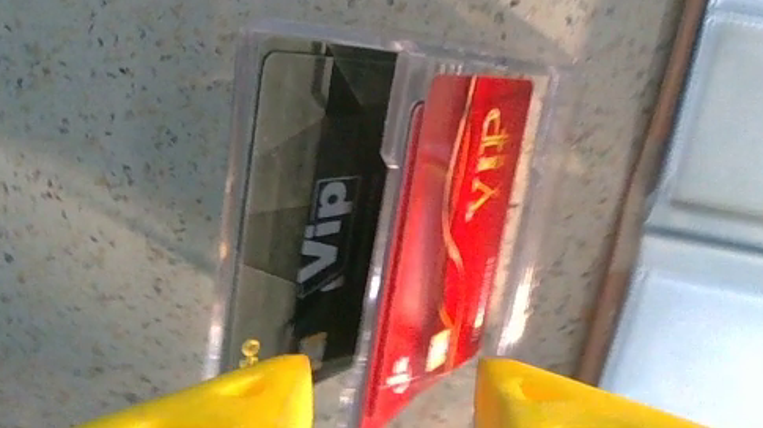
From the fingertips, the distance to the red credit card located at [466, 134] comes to 0.070 m.
